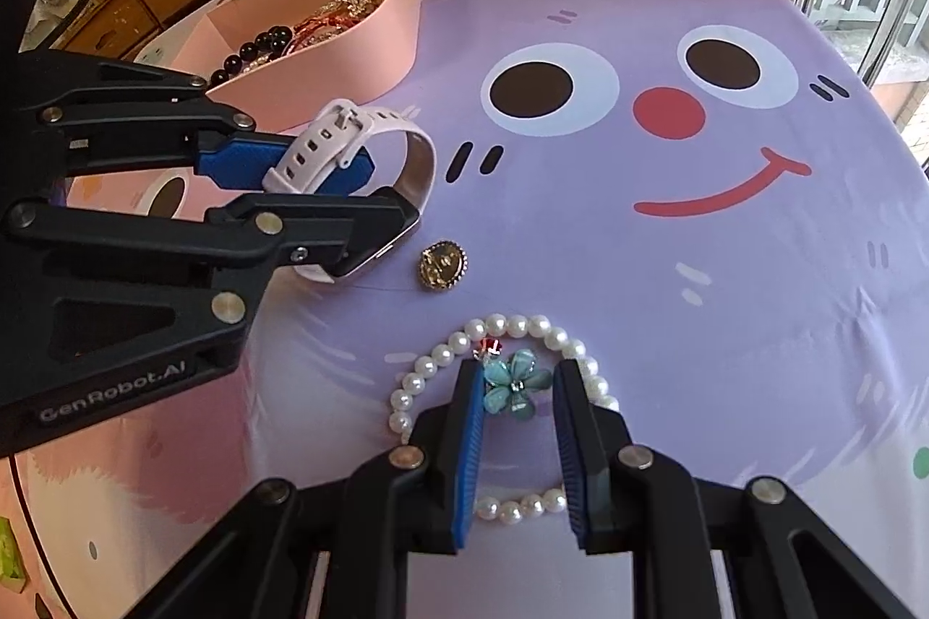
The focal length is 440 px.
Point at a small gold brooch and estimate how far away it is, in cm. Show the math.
Pixel: (444, 268)
Edges: (442, 240), (442, 291)
Span in pixels = 291 - 240 = 51 px
True span ~ 2.0 cm
Depth = focal length * true span / span in pixels = 440 * 2.0 / 51 = 17.3 cm
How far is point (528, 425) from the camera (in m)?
0.14
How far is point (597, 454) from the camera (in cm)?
7.5
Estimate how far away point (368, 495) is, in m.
0.06
